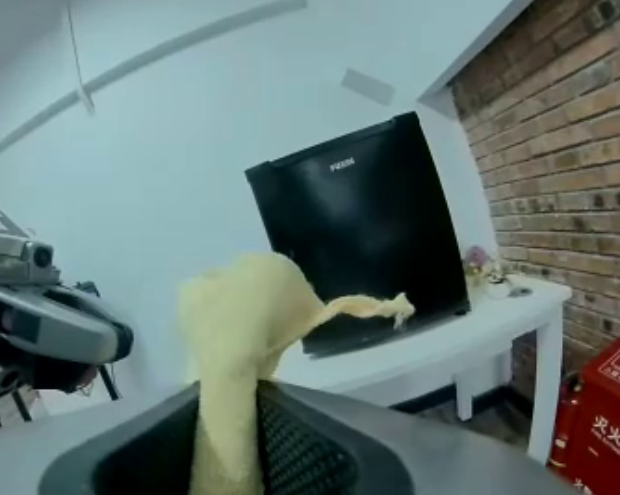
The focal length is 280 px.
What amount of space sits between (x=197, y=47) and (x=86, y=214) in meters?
1.063

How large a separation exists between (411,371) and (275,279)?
22.11 inches

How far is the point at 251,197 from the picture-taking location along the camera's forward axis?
4.050 ft

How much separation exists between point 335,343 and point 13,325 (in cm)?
64.8

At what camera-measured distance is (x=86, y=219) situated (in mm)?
1140

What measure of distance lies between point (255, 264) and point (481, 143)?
124.5 cm

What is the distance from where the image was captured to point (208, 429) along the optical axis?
8.7 cm

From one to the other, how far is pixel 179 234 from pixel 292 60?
40.06 inches

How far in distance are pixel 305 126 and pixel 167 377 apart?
1.416 metres

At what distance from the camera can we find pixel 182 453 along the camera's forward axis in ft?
0.252

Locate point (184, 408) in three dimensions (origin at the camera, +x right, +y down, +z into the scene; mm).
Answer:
(-40, 56, 80)

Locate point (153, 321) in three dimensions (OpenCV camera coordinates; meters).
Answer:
(-0.759, 0.377, 1.204)

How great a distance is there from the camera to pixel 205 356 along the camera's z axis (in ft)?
0.324

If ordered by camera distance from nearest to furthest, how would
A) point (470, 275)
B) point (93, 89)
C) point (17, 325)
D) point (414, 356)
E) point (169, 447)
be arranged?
1. point (169, 447)
2. point (17, 325)
3. point (414, 356)
4. point (470, 275)
5. point (93, 89)

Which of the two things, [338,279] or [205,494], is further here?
[338,279]

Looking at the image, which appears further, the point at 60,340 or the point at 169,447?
the point at 60,340

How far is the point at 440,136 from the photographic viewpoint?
114.4 centimetres

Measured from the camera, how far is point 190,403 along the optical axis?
0.276ft

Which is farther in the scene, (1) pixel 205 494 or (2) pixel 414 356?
(2) pixel 414 356

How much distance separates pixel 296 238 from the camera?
0.646 metres

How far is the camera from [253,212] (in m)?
1.238

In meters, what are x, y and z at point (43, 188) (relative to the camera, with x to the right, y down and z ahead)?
(-1.473, -0.356, 1.099)

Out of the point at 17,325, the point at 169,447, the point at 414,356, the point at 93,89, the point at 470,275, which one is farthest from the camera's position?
the point at 93,89
